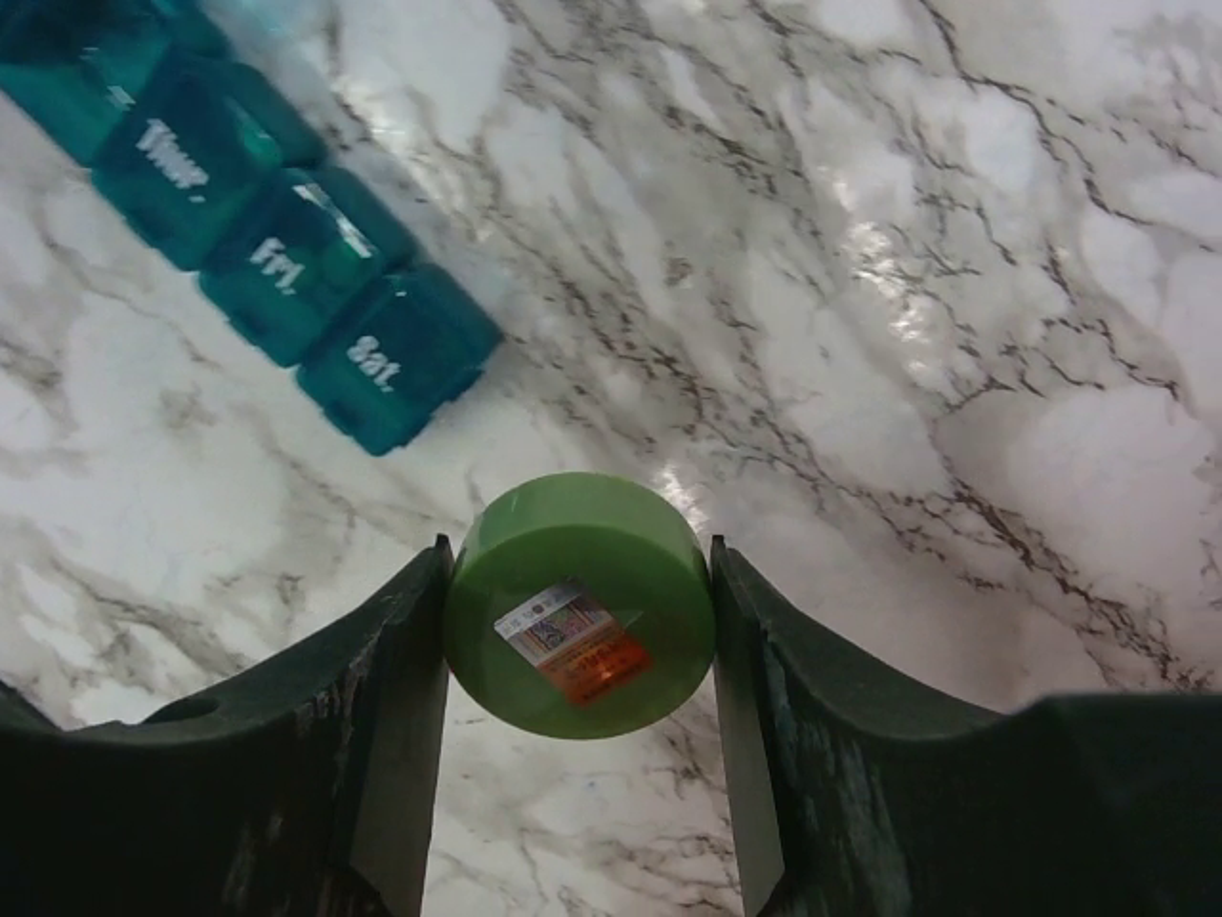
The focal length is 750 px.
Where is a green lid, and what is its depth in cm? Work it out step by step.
Location: (579, 606)
Edges: (447, 606), (711, 606)
Span in the image = 711 - 447 = 264 px
Actual span: about 4.3 cm
Distance from the camera = focal length * actual span / span in the image = 750 * 4.3 / 264 = 12.2 cm
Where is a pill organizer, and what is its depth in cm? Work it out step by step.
Location: (188, 142)
Edges: (168, 257), (309, 125)
Span in the image = sqrt((309 - 168)^2 + (257 - 125)^2) = 193 px
Actual span: about 4.2 cm
Distance from the camera = focal length * actual span / span in the image = 750 * 4.2 / 193 = 16.3 cm
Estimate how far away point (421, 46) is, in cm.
16.1
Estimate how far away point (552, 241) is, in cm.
17.5
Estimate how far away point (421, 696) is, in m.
0.106
